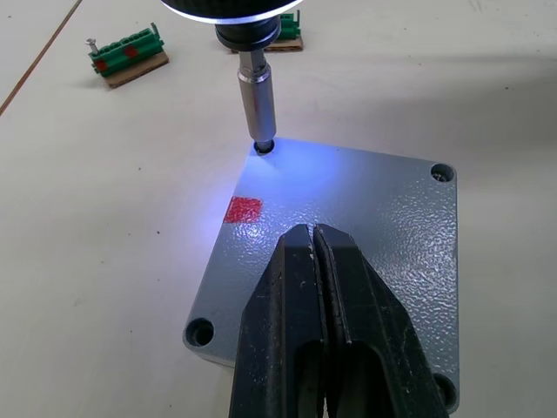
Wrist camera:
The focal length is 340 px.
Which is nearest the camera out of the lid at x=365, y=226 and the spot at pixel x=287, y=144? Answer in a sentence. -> The lid at x=365, y=226 and the spot at pixel x=287, y=144 differ in depth, and the closer of them is the lid at x=365, y=226.
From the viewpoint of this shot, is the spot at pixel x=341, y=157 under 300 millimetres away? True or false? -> True
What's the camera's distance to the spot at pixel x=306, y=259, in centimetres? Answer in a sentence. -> Looking through the camera, the spot at pixel x=306, y=259 is about 7.7 centimetres away.
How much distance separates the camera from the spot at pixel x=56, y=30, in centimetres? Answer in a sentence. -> The depth of the spot at pixel x=56, y=30 is 24.8 centimetres.
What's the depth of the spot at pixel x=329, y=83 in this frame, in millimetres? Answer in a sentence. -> The distance between the lens and the spot at pixel x=329, y=83 is 208 millimetres.
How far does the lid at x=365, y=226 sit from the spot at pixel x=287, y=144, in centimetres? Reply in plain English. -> Straight-line distance, the spot at pixel x=287, y=144 to the lid at x=365, y=226: 4.4 centimetres.
